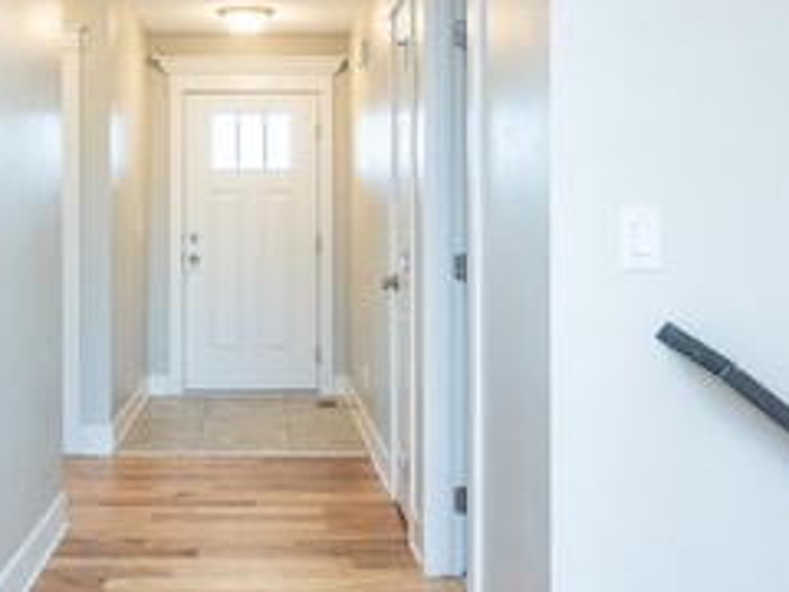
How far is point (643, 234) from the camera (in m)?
2.098
